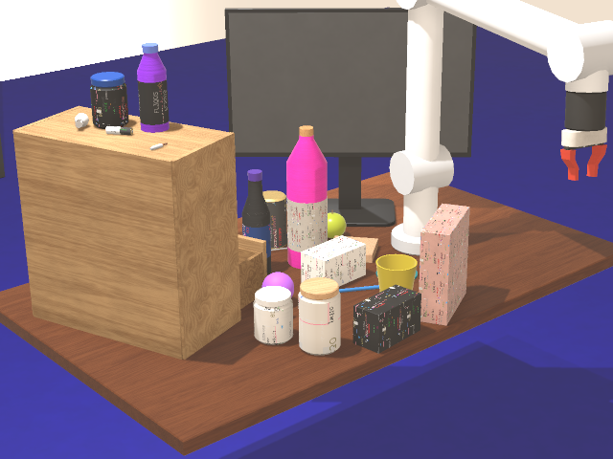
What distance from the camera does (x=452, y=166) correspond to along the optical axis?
2.616 metres

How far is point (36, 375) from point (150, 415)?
5.425 ft

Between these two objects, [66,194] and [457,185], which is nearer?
[66,194]

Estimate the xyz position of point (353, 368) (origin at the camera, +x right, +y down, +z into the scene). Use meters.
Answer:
(0.087, 0.257, 2.174)

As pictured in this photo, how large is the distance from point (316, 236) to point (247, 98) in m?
0.428

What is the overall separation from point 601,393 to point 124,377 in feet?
5.817

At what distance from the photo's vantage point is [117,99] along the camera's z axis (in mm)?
2219

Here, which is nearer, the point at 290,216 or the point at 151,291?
the point at 151,291

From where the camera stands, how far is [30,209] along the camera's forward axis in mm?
2283

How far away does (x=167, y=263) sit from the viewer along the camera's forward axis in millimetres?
2144

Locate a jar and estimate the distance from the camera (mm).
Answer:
(319, 316), 2179 mm

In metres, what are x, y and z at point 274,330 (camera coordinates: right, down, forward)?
(-0.061, 0.192, 2.240)

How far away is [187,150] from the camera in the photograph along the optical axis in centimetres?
211.6

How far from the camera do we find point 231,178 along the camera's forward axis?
2.230m

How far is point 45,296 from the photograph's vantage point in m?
2.344

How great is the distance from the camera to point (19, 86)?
21.940ft

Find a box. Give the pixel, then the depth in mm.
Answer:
(443, 263), 2278 mm

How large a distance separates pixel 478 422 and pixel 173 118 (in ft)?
10.536

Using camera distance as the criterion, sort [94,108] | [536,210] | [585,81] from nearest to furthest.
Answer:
1. [585,81]
2. [94,108]
3. [536,210]
